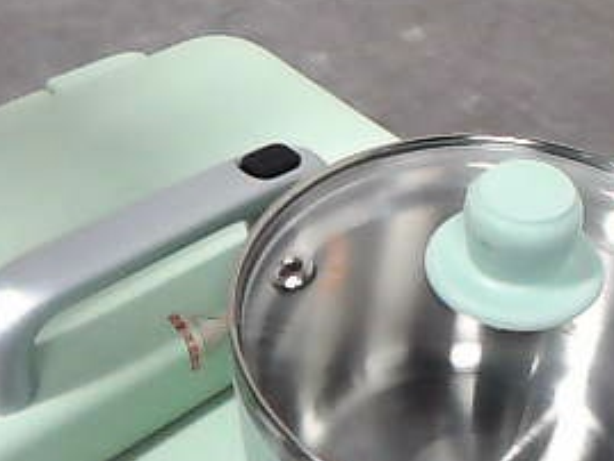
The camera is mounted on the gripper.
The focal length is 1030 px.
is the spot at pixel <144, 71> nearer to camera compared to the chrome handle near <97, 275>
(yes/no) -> No
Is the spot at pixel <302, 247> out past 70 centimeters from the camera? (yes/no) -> No
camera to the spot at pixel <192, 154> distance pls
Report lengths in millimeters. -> Somewhere near 441 millimeters.
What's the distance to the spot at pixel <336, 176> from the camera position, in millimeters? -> The depth is 328 millimeters.
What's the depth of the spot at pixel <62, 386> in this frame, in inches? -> The spot at pixel <62, 386> sits about 13 inches away.
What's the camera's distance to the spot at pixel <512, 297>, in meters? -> Roughly 0.26 meters.
